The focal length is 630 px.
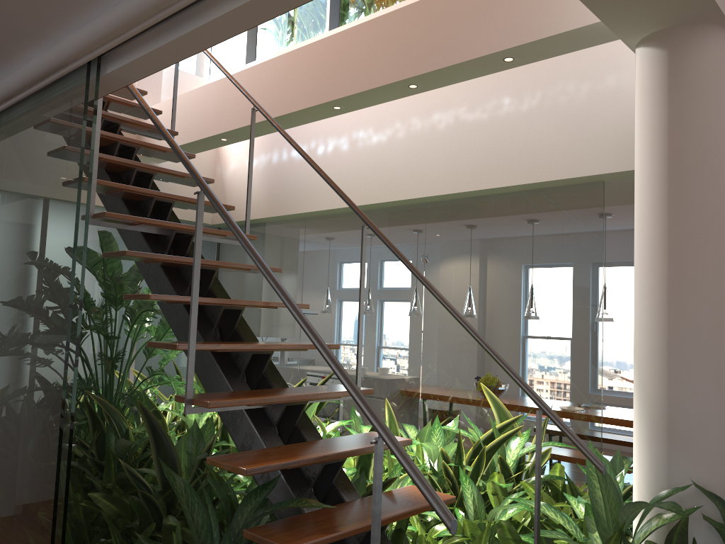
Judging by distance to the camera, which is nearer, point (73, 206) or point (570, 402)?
point (73, 206)

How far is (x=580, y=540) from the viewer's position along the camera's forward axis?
2187 millimetres

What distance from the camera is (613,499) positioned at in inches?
85.4

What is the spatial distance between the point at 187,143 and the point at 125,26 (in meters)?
2.87

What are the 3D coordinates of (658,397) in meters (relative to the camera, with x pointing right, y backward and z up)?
(1.05, -2.24, -0.45)

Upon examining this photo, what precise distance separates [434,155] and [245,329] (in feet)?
6.44

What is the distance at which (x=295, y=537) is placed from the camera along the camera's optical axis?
1716mm

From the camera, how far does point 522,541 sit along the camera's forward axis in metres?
2.32

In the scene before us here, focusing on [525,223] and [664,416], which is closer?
[664,416]

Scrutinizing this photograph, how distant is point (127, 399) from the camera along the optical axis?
11.5 feet

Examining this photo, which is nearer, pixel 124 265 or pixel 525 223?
pixel 525 223

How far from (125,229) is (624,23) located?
7.00 feet

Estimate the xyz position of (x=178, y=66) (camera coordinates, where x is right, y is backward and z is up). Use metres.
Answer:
(-1.11, -3.77, 1.23)

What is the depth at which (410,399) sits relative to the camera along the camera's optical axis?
13.7ft

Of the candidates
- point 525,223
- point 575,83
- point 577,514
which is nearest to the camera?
point 577,514

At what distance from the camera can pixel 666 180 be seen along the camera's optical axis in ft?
7.46

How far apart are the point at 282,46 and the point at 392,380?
147 inches

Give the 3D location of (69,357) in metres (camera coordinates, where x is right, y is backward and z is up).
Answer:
(-1.00, -2.13, -0.29)

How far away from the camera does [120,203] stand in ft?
9.76

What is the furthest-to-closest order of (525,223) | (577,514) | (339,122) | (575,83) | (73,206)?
(339,122), (525,223), (575,83), (577,514), (73,206)

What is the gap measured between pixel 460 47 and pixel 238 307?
1635 mm

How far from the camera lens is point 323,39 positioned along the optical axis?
3700 mm

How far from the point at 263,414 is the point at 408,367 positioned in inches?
82.1
